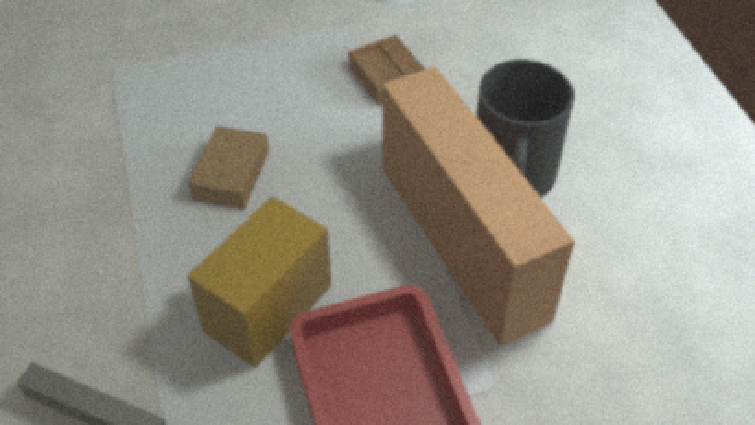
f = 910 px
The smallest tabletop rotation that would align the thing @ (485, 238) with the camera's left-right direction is 64 deg.
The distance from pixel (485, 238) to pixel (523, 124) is 12 cm.
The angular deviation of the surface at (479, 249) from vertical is 0 deg.
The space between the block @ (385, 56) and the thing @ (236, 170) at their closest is 11 cm.
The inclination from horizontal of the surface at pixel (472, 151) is 0 deg.
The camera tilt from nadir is 39 deg.
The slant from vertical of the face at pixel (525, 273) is 1 deg.
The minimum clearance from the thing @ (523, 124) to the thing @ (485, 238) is 1 cm.
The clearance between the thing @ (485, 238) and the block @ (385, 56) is 7 cm.
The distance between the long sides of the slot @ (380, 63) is 3 cm.
